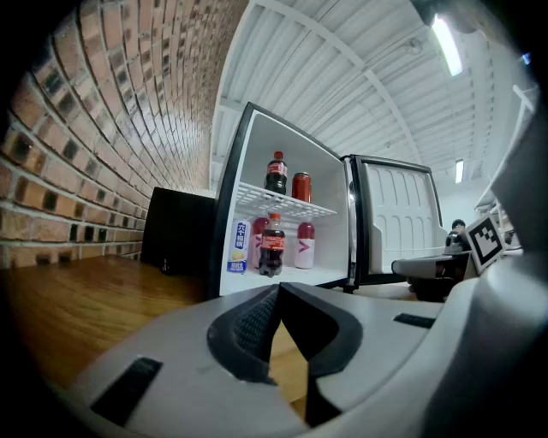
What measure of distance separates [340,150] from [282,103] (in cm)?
148.2

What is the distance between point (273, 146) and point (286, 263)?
0.418 metres

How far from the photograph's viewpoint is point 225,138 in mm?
2196

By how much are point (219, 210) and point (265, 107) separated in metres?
2.175

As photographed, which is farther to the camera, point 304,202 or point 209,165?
point 209,165

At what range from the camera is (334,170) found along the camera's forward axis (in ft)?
1.562

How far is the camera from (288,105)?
154.7 cm

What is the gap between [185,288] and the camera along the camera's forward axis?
276 mm

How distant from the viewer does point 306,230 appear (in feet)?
1.454

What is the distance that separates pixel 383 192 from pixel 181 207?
78.7cm

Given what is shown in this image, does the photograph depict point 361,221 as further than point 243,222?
Yes

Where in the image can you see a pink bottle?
[259, 233]

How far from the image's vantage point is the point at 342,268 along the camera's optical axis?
15.07 inches

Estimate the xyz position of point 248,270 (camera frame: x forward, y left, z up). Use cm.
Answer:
(32.3, 7.1, -14.1)

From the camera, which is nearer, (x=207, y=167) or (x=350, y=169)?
(x=350, y=169)

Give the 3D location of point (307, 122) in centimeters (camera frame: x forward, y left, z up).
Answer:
(181.9, -53.1, 157.1)

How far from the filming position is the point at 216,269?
7.41 inches

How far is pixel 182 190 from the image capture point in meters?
1.192
